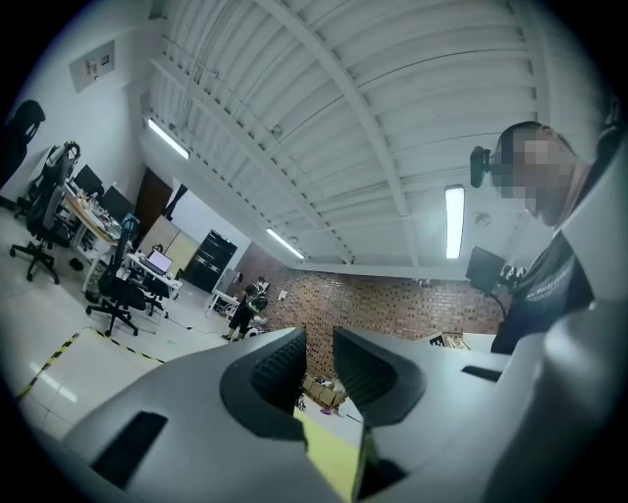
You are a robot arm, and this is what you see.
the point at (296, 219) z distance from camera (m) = 3.23
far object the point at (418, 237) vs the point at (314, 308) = point at (314, 308)
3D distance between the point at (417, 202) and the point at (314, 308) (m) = 3.09
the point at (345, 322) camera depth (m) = 2.85
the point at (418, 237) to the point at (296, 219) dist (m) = 2.45
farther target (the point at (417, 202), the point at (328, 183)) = point at (328, 183)
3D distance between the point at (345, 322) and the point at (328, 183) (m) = 2.63
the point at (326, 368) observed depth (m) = 2.47
